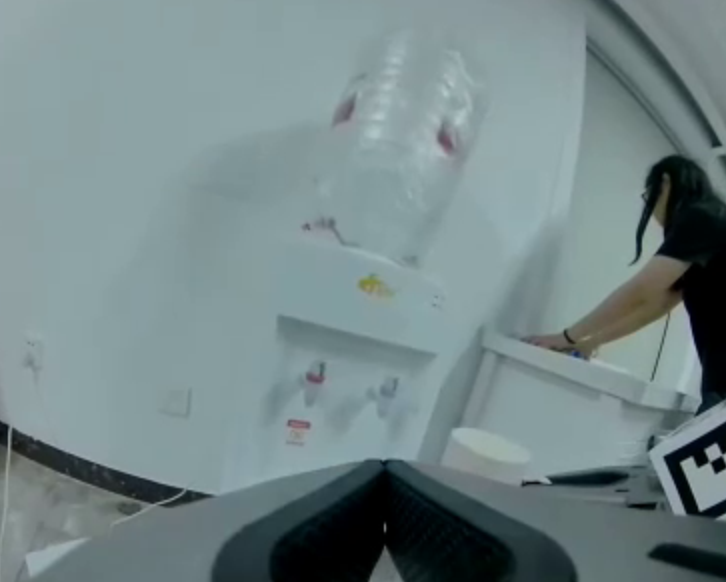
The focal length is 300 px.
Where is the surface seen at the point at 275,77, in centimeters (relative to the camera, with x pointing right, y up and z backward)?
(-25.0, 60.1, -74.7)

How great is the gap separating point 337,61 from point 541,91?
0.79m

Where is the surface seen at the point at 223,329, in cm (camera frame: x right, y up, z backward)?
(-36.4, -9.5, -74.6)

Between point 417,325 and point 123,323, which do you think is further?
point 123,323

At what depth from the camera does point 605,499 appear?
0.15 m

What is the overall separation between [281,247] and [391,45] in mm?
453

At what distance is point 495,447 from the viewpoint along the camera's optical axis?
9.86 inches

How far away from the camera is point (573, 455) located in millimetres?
524

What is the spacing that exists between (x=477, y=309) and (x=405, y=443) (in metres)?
0.58

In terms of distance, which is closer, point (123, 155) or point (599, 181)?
point (123, 155)

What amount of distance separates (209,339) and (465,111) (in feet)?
2.55

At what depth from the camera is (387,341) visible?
42.4cm

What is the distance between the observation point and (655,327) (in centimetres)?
150.0

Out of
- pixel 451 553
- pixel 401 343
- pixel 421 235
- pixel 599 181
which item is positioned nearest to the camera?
pixel 451 553

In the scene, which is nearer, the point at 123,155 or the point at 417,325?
the point at 417,325

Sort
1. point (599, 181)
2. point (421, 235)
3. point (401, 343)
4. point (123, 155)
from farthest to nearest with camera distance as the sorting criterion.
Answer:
point (599, 181), point (123, 155), point (421, 235), point (401, 343)

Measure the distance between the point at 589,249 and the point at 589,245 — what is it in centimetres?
2.0

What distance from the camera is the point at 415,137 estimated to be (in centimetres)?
46.7

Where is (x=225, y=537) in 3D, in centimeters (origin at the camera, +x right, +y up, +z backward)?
(-3.4, -5.7, -5.5)

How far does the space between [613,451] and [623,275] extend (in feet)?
4.25

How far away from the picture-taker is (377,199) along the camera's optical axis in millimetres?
477

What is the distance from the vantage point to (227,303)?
2.452 feet

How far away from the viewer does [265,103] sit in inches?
29.39
